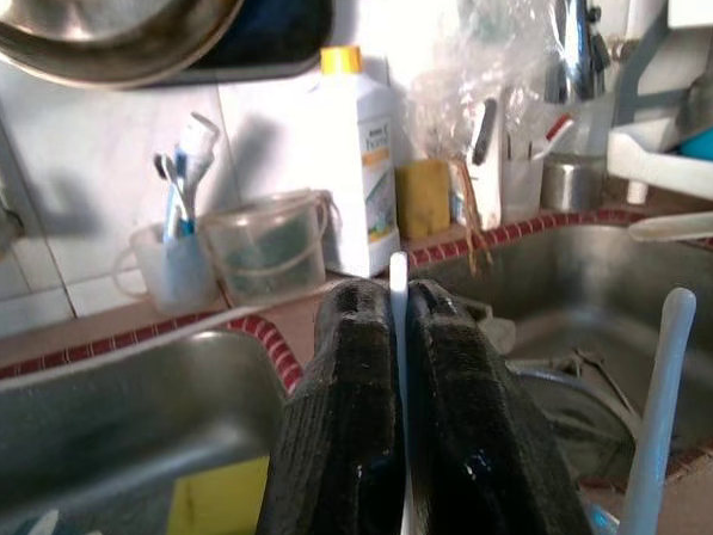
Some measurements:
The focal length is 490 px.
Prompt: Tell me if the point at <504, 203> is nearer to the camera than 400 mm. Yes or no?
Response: no

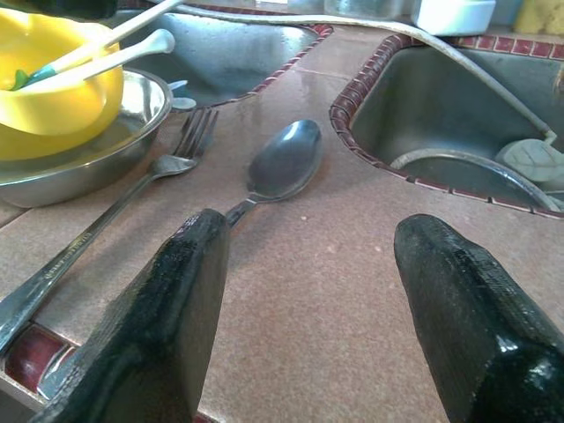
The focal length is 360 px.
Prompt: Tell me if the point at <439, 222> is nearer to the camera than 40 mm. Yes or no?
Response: no

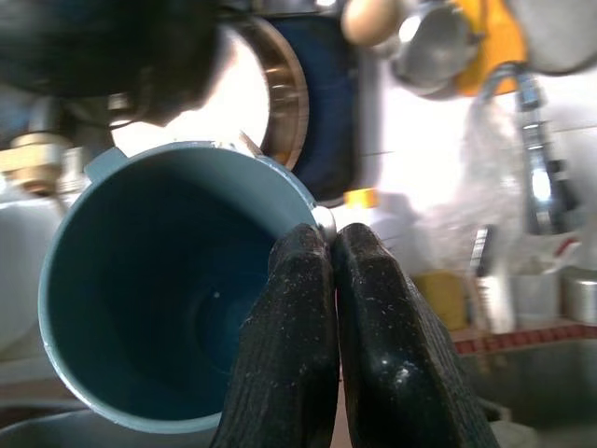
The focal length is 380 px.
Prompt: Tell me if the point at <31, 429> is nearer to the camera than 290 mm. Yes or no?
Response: no

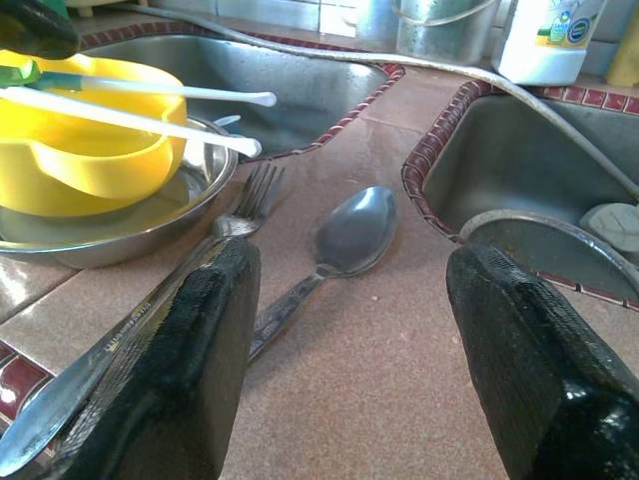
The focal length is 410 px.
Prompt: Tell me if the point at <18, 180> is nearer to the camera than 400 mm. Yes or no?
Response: yes

